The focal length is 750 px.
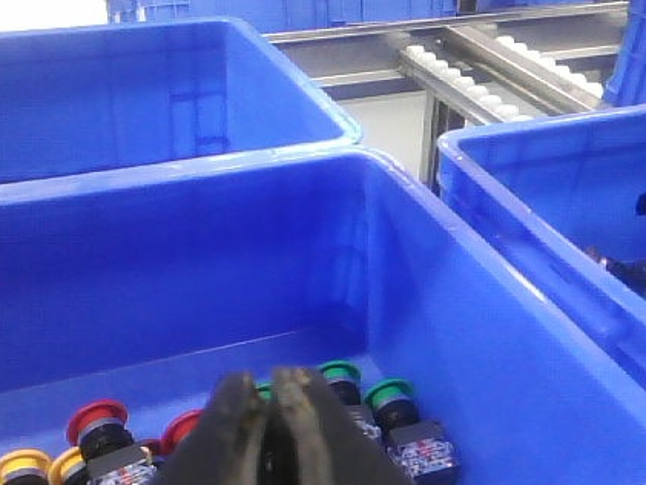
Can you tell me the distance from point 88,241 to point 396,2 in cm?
167.7

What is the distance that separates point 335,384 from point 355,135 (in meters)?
0.183

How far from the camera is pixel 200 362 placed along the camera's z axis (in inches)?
22.56

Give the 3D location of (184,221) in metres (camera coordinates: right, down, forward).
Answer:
(-0.095, -0.014, 0.511)

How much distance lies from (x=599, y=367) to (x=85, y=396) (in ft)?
1.139

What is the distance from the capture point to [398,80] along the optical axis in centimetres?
127.0

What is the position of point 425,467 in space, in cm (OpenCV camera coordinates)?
(6.3, 13.9, 47.2)

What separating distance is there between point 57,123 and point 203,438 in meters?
0.727

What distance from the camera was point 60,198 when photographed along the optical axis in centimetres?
46.5

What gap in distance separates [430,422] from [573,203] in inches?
10.22

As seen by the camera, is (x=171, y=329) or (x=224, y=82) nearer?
(x=171, y=329)

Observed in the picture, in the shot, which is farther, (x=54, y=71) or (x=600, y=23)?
(x=600, y=23)

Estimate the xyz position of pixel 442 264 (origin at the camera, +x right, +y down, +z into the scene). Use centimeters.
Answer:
(7.4, 1.4, 47.3)

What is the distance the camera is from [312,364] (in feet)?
1.908

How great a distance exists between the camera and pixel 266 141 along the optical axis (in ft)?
2.379

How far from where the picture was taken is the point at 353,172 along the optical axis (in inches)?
21.39

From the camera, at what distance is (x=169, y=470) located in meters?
0.090

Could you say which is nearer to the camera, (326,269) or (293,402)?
(293,402)

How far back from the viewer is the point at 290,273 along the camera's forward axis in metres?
0.576

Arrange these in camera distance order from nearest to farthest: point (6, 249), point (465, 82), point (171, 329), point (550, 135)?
point (6, 249)
point (171, 329)
point (550, 135)
point (465, 82)

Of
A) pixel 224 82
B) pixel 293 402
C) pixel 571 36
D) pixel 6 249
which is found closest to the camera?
pixel 293 402

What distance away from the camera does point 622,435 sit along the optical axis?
0.353m

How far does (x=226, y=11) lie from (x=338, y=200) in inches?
42.42
